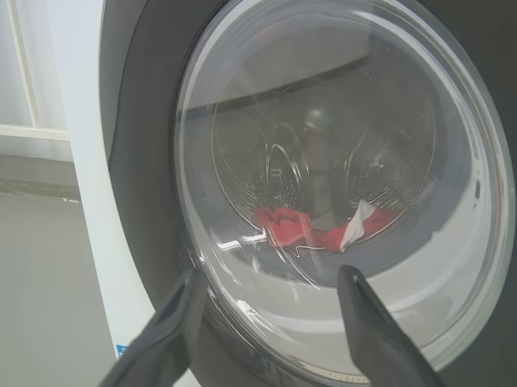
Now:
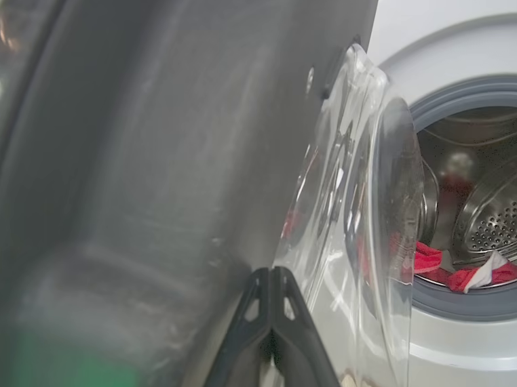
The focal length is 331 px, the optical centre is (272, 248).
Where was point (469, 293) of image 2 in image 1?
[348, 250]
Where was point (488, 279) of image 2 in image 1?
[360, 231]
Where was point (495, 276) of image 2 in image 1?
[368, 227]
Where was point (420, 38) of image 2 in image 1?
out of view
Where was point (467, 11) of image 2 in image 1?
out of view
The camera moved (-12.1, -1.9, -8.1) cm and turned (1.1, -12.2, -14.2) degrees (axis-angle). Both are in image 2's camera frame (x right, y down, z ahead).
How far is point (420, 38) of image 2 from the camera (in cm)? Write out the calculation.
Match in image 1: out of view, so can't triangulate
Depth by eye: about 38.1 cm
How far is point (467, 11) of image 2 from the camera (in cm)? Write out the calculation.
Match in image 1: out of view, so can't triangulate
Depth by eye: about 35.3 cm
